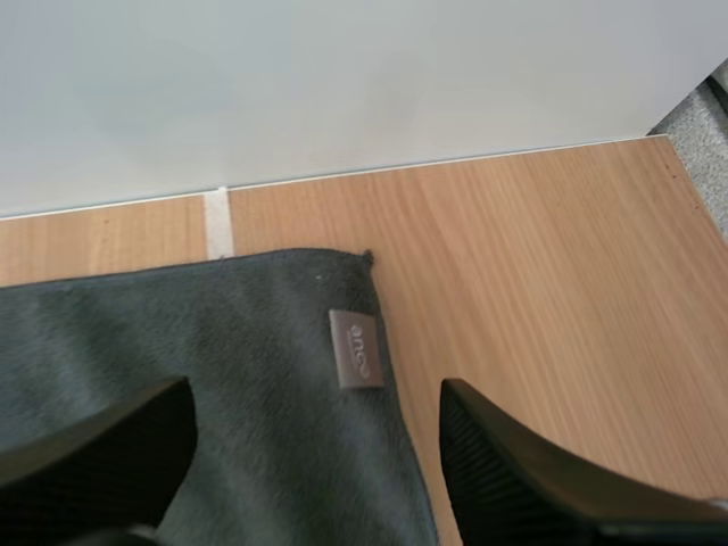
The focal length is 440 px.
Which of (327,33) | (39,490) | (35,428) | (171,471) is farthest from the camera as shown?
(35,428)

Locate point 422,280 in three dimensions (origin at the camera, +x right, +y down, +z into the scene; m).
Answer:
(0.026, 0.002, 0.212)

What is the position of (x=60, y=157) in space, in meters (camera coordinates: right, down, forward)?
(-0.123, -0.048, 0.174)

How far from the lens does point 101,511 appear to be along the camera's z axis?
0.077 m

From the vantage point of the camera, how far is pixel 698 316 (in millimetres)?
220

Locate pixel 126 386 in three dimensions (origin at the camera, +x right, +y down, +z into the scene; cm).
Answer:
(-9.9, 4.5, 17.9)

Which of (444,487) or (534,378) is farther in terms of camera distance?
(534,378)

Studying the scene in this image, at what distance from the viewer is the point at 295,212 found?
21.7 cm

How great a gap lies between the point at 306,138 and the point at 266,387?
110mm

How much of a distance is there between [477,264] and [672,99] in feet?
0.468

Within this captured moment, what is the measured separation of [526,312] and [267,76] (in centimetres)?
15.3

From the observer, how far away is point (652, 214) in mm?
240

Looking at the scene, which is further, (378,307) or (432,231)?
(432,231)

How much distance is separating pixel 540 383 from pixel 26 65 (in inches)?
8.90

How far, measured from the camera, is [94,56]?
0.137 meters

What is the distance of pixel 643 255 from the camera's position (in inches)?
9.05

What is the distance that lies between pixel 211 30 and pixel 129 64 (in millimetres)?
30

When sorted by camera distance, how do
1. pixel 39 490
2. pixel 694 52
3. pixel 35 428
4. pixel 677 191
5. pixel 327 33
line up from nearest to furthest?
pixel 39 490, pixel 327 33, pixel 35 428, pixel 694 52, pixel 677 191

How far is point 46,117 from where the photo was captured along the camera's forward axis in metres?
0.154

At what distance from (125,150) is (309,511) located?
6.37 inches

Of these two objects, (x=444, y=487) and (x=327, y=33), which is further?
(x=444, y=487)

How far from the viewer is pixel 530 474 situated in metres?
0.066

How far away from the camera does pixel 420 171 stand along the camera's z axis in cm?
23.3
